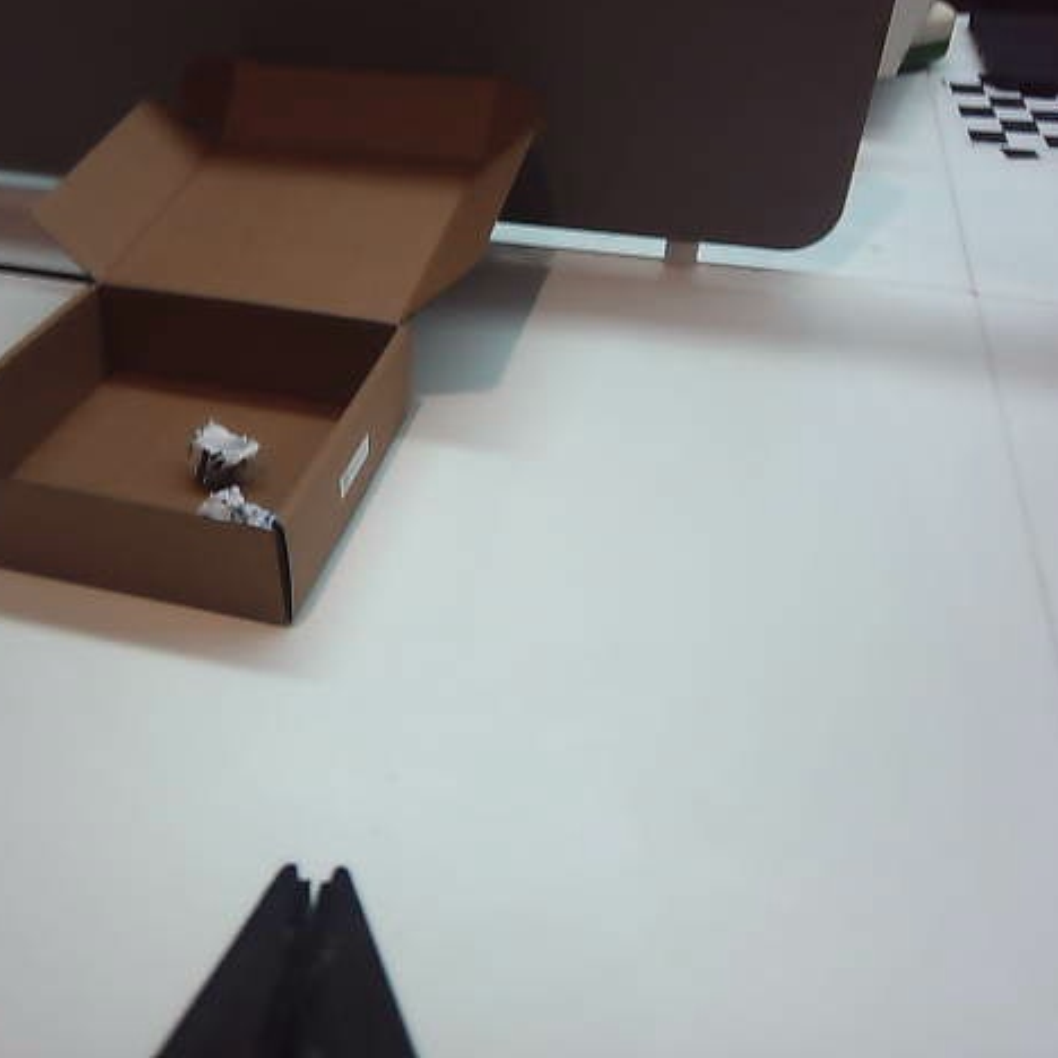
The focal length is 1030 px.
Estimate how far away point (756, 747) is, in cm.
43.1
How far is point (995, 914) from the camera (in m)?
0.37
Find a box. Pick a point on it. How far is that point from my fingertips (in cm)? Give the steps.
Where the fingertips would meet: pixel (319, 912), depth ≈ 9.6 cm
Box: pixel (263, 227), depth ≈ 67.3 cm
Forward = object depth − fingertip depth = 67.3 − 9.6 = 57.7 cm
Right of the fingertips ≈ -9.0 cm
Down from the fingertips ≈ -22.3 cm
Total distance = √(forward² + right² + down²) = √(57.7² + (-9.0)² + (-22.3)²) = 62.5 cm
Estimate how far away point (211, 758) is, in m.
0.43
